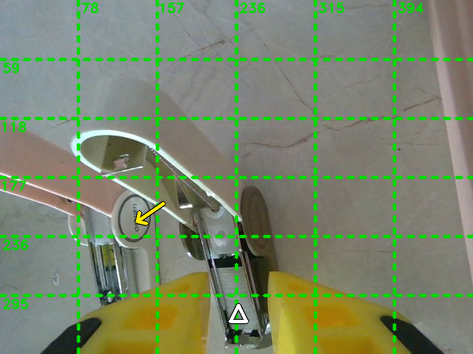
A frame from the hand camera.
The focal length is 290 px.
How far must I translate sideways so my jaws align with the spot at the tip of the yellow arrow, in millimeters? left: 44
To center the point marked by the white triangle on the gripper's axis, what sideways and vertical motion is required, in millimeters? right: 0 / down: 22
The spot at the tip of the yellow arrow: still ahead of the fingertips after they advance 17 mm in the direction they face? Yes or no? Yes
